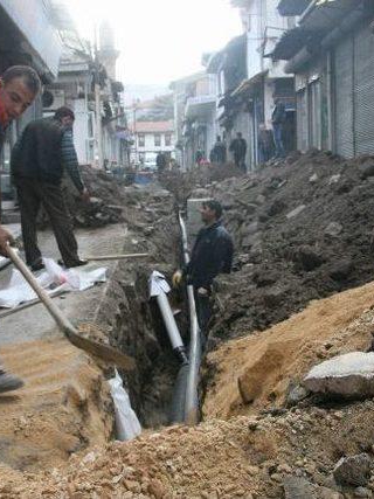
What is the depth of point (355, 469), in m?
2.35
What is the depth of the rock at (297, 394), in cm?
300.1
